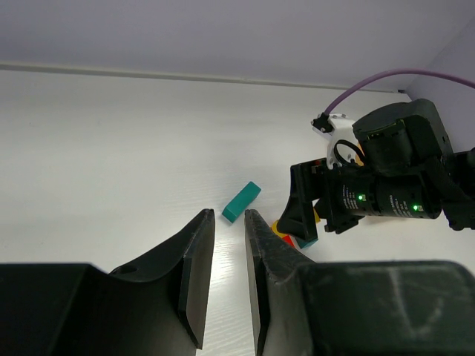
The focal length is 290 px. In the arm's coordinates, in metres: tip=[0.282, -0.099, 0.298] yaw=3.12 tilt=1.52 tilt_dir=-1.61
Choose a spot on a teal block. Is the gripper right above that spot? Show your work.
Teal block: at (251, 190)
Spot straight below the gripper: (174, 321)
Offset right in the image ~ 0.101 m
Offset up in the image ~ 0.202 m
Image right, in the arm's axes = (cos(yaw), sin(yaw)) = (cos(3.12), sin(3.12)) = (-1.000, 0.022)
Image up, in the arm's axes = (-sin(yaw), cos(yaw)) = (-0.022, -1.000)
Move = offset right * image right + offset up * image up = 0.101 * (-1.000, 0.022) + 0.202 * (-0.022, -1.000) = (-0.105, -0.200) m
New position = tip + move = (0.282, -0.099) + (-0.105, -0.200) = (0.177, -0.299) m
Length of the move = sqrt((-0.105)**2 + (-0.200)**2) = 0.226 m
Lined up (within 0.02 m)? 0.226 >= 0.02, so no
